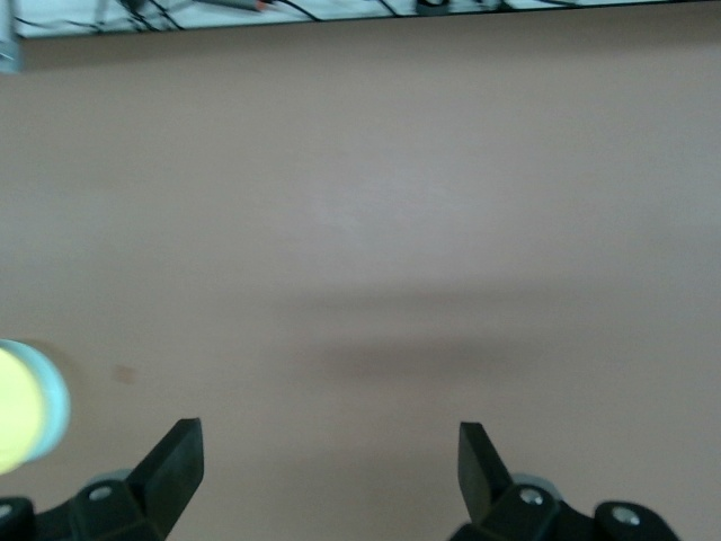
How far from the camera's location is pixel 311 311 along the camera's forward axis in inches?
22.86

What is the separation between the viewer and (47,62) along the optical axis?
58.0cm

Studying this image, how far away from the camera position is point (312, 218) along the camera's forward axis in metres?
0.572

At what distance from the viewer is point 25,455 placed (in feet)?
1.932

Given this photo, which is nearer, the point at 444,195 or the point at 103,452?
the point at 444,195

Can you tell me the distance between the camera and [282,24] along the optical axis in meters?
0.552

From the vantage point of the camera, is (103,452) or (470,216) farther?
(103,452)

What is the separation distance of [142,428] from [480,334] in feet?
1.592

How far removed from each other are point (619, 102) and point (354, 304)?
41.9 cm

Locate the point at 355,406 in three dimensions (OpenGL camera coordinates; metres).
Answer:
(-0.011, -0.180, -0.585)

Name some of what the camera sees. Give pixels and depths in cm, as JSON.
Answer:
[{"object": "yellow plate", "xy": [17, 414], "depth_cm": 58.9}]

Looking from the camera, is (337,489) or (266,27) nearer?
(266,27)

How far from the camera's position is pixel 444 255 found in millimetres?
565

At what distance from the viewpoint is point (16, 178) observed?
59.4cm

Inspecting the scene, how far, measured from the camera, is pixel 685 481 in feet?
1.851

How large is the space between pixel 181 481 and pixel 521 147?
0.536m

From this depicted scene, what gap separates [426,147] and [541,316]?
263mm

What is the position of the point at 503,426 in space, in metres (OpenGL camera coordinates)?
(0.185, -0.204, -0.575)
